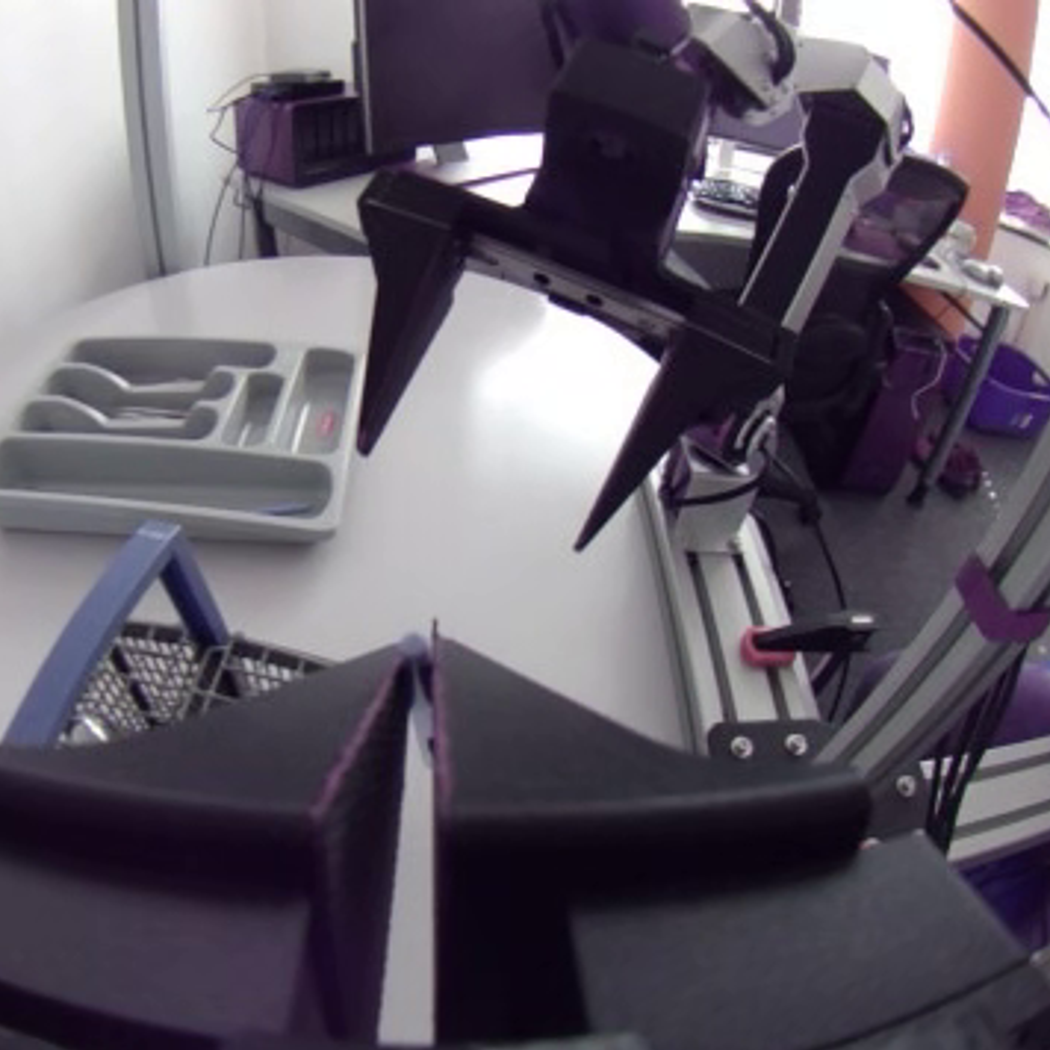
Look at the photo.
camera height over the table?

roughly 39.5 centimetres

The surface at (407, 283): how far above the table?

roughly 30.9 centimetres

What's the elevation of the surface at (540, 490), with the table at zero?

roughly 0.0 centimetres

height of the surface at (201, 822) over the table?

roughly 35.5 centimetres

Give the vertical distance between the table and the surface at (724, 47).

roughly 39.5 centimetres

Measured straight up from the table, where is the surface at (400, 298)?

roughly 30.5 centimetres

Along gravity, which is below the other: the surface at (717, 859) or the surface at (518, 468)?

the surface at (518, 468)

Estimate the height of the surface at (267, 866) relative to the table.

roughly 35.2 centimetres

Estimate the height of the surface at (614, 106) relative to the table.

roughly 37.1 centimetres

